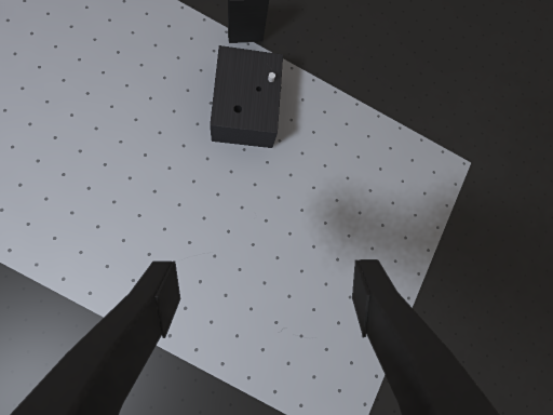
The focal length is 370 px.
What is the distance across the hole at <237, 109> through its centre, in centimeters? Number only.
0.8
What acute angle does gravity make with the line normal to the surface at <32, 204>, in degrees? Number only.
0
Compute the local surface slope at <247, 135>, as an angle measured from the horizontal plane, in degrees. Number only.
90
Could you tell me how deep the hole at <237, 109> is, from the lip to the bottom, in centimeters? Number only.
1.1
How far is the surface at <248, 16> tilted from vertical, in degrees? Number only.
0
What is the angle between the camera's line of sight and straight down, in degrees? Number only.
14
